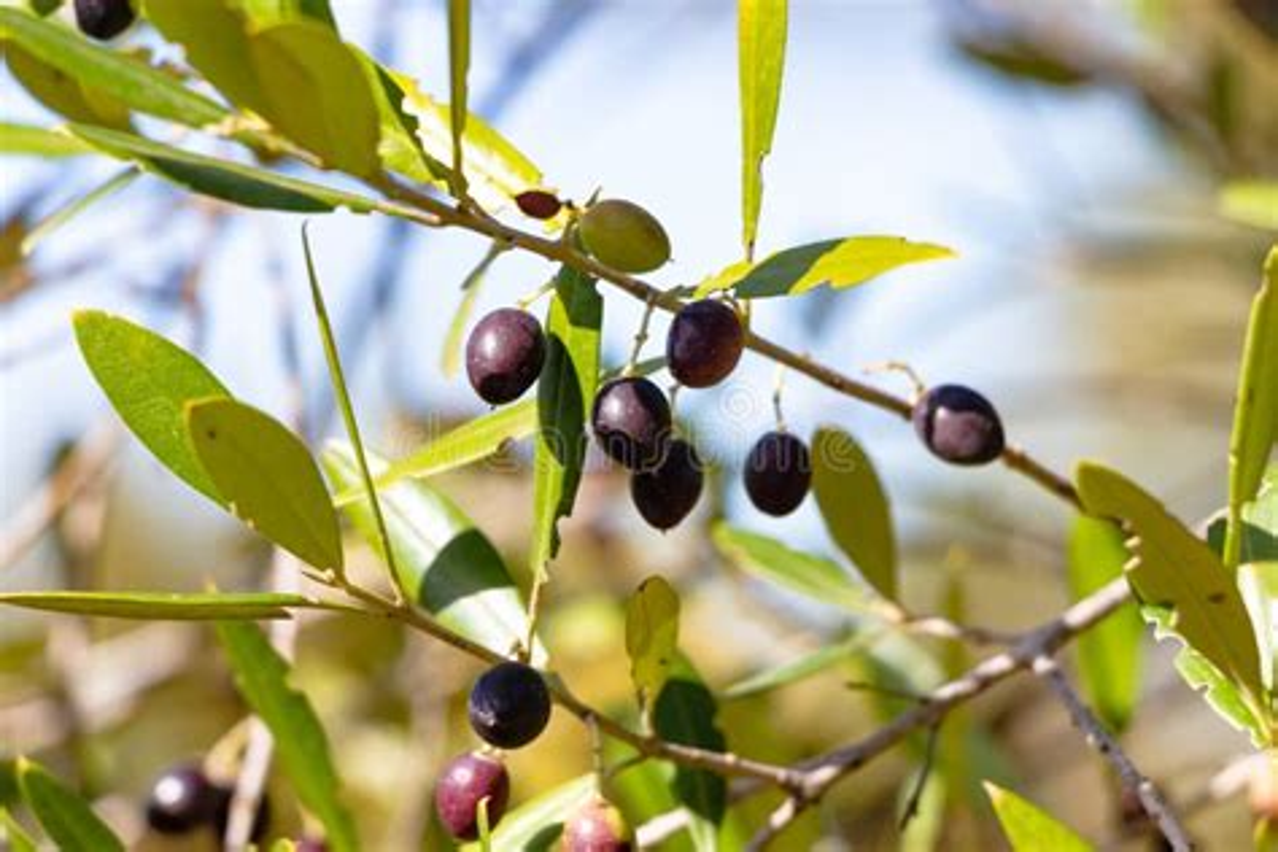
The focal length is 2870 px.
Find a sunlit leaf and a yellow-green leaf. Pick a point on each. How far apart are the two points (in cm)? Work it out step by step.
Sunlit leaf: at (564, 408), depth: about 48.6 cm
Yellow-green leaf: at (1176, 575), depth: about 46.3 cm
Difference across the image: about 10.3 cm
Depth difference = 48.6 - 46.3 = 2.3 cm
Total distance = sqrt(difference across the image^2 + depth difference^2) = sqrt(10.3^2 + 2.3^2) = 10.6 cm
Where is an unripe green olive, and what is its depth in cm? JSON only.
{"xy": [624, 235], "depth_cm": 45.4}
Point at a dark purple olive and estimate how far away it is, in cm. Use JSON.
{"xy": [505, 354], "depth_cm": 45.9}
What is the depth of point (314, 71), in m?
0.43
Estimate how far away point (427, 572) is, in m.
0.54
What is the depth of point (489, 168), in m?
0.49
